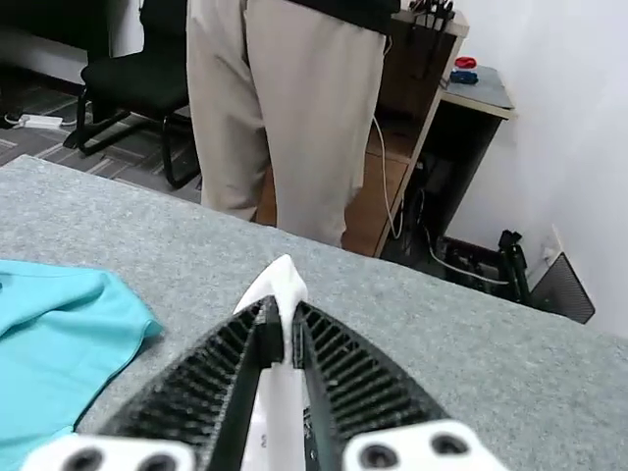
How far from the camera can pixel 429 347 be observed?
0.483 metres

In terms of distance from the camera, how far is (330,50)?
2.254 ft

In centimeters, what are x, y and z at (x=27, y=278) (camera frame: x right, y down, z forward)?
(-28.1, 4.9, 46.0)

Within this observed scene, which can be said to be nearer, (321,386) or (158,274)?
(321,386)

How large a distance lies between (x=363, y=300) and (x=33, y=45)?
243.1 cm

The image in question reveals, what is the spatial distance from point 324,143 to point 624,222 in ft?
2.310

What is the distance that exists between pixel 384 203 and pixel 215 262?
2.067 feet

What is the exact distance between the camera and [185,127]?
216.5 centimetres

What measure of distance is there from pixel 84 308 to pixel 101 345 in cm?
4.8

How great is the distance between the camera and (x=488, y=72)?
1362 millimetres

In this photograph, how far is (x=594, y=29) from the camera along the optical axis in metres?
1.092

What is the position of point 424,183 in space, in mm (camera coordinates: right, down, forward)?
(386, -145, 1404)

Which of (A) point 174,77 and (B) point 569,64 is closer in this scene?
(B) point 569,64

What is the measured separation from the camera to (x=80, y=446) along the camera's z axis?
0.071 m

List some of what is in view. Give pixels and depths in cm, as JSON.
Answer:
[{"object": "teal shirt", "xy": [59, 339], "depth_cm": 41.3}, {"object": "table", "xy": [461, 343], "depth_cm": 49.3}]

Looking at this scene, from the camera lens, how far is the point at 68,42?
211.5 centimetres

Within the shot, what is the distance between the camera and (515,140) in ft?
4.278

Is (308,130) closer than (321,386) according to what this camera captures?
No
